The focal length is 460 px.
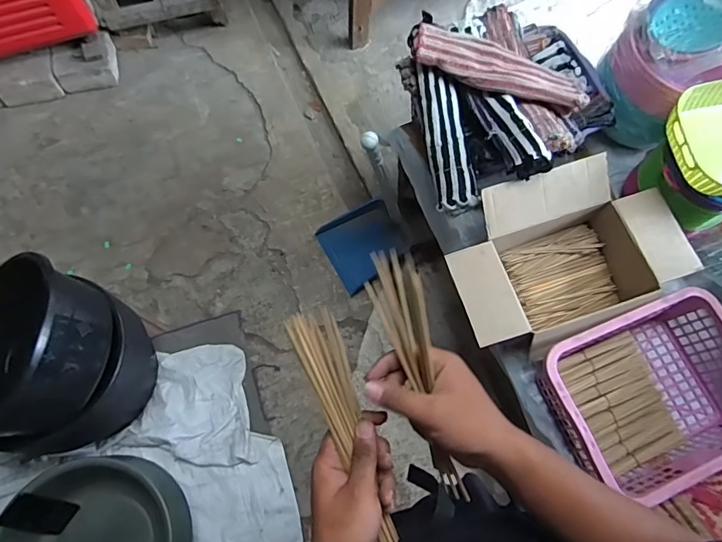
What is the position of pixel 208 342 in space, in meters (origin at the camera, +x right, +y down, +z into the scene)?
(-0.455, 0.214, 1.396)

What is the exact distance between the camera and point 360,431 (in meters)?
0.409

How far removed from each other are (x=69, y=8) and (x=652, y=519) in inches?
75.64

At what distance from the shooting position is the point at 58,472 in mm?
1090

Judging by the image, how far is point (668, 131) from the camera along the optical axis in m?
0.919

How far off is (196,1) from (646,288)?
175.1 cm

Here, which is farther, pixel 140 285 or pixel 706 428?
pixel 140 285

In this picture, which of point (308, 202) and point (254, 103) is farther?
point (254, 103)

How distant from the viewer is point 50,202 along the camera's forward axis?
1.536 metres

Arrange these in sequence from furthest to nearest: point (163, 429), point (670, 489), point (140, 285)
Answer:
1. point (140, 285)
2. point (163, 429)
3. point (670, 489)

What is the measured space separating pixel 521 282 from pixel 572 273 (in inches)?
4.76

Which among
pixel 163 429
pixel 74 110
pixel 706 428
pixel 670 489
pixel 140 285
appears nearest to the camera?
pixel 670 489

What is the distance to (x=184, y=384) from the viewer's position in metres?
1.329

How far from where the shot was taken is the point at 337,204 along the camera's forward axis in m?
1.617

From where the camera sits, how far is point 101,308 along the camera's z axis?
1.070m

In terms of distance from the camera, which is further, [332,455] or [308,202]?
[308,202]

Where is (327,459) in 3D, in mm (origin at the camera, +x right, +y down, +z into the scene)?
(-29, 165, 407)

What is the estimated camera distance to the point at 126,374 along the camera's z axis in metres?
1.129

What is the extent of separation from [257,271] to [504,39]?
95.7cm

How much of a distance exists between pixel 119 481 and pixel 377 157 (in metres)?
1.009

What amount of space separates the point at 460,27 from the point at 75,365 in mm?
1086

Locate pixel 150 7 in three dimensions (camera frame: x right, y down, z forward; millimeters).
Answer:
(-748, -934, 1662)

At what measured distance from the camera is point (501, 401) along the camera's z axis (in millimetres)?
1387
